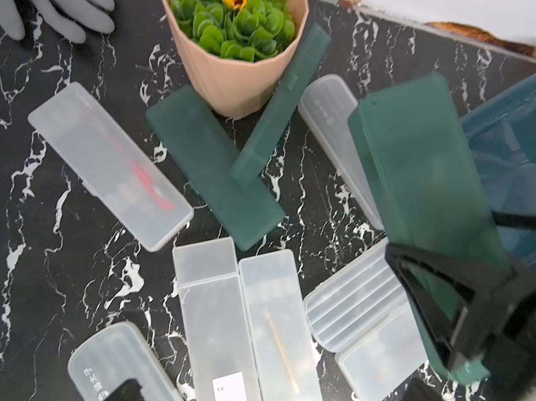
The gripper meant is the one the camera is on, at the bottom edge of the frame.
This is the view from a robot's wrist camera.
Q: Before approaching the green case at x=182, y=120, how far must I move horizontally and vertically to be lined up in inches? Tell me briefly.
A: The offset is 4.3 inches left and 2.0 inches up.
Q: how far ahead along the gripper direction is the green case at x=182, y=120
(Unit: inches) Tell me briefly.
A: The green case at x=182, y=120 is 11.6 inches ahead.
